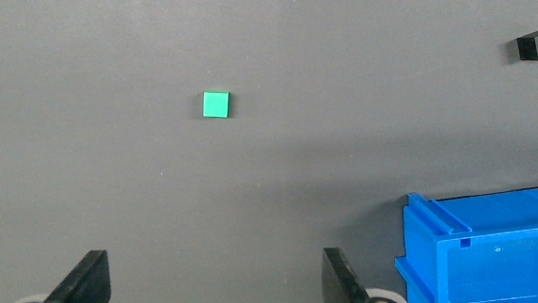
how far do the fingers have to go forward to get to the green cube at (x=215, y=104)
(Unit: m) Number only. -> 0.382
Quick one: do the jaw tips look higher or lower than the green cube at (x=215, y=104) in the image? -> lower
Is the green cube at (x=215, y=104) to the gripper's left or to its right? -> left
